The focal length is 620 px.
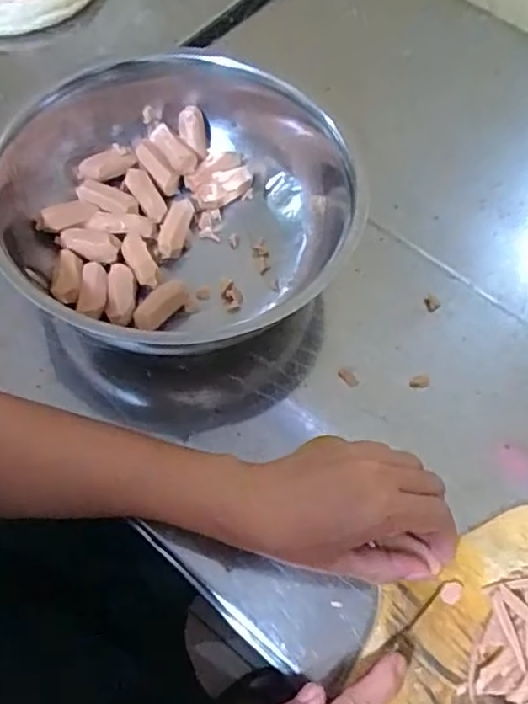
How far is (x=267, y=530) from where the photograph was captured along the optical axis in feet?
1.09

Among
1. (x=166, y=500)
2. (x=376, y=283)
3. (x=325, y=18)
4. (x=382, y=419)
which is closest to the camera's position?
(x=166, y=500)

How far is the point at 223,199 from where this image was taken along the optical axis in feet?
1.67

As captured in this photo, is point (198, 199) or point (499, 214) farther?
point (499, 214)

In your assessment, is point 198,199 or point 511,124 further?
point 511,124

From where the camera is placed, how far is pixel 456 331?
48.0 centimetres

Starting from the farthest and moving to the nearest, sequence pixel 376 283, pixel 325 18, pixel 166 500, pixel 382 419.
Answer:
pixel 325 18 → pixel 376 283 → pixel 382 419 → pixel 166 500

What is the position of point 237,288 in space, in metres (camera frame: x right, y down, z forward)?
(-0.022, -0.048, 0.480)

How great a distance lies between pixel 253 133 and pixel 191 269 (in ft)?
0.40

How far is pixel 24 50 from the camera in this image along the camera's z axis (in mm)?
598

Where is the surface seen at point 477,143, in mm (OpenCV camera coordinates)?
(212, -208, 665)

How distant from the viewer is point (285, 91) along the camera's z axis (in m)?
0.49

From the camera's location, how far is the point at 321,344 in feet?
1.58

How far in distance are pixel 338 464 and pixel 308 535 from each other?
0.142 ft

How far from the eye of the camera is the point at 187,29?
654 mm

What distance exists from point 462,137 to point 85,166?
388mm

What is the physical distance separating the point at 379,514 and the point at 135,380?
0.24m

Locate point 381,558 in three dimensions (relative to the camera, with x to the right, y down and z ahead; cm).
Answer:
(6.5, 11.8, 35.1)

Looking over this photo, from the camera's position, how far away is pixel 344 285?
1.634 feet

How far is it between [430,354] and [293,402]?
10.6 cm

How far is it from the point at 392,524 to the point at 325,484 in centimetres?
4.0

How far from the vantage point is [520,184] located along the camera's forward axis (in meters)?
0.68
